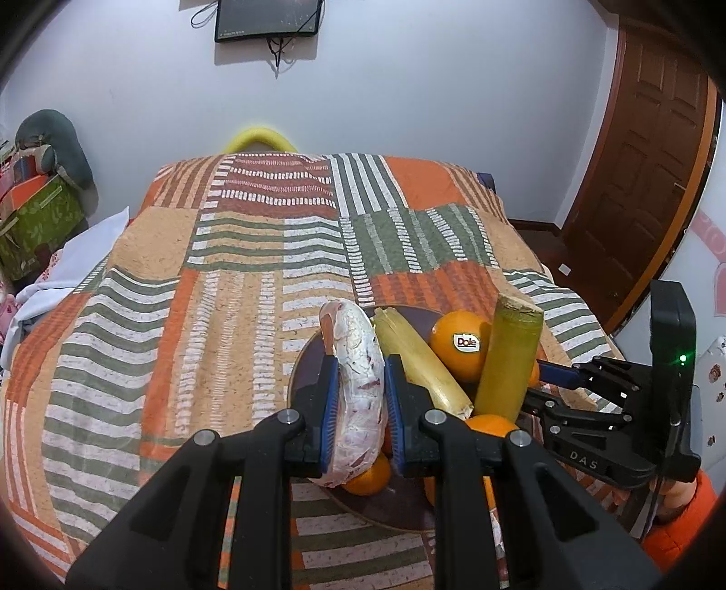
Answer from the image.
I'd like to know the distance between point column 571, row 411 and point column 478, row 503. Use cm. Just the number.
15
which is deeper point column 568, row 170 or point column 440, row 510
point column 568, row 170
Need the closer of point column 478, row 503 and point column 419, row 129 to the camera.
point column 478, row 503
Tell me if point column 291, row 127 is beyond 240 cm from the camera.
no
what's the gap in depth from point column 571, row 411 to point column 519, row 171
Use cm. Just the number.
129
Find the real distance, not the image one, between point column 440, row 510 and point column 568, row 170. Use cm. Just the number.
224
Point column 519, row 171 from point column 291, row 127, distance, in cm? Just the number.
134
